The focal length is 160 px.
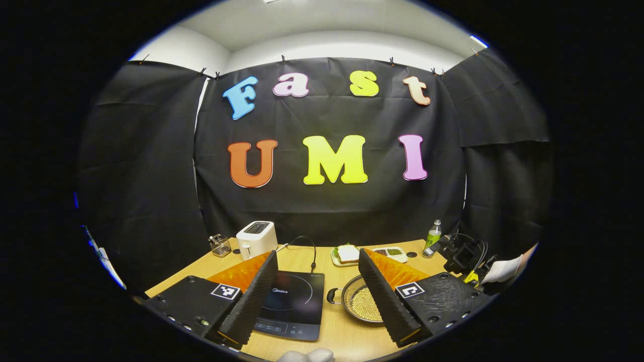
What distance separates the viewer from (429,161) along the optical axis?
771 mm

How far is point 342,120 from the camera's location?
0.81m

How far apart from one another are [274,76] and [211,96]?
47.9 cm

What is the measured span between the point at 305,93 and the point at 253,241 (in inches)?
35.97

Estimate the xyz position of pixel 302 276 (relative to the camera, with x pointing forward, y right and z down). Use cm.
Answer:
(45.6, -6.1, 36.0)

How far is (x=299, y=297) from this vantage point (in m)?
0.34

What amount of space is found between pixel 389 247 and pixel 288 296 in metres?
0.52

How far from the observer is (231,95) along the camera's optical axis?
0.80 m

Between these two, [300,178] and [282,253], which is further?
[300,178]

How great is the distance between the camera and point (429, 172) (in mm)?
773

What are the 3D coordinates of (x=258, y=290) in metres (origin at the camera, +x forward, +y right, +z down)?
(0.079, -0.041, 0.082)

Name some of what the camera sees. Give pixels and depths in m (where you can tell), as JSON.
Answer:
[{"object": "green bottle", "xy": [433, 235], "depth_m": 0.484}, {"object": "sandwich", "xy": [347, 254], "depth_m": 0.609}, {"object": "small black side handle", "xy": [331, 295]}, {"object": "tabletop", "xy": [302, 257], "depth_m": 0.644}, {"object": "black induction cooktop", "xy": [292, 305]}, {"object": "pot", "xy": [360, 305]}]

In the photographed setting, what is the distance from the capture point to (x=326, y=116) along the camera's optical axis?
0.81 meters

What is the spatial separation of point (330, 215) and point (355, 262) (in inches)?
12.54

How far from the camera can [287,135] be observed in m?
0.82

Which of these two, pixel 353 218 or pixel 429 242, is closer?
pixel 429 242

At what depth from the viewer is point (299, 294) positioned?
1.164ft

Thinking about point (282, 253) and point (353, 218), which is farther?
point (353, 218)
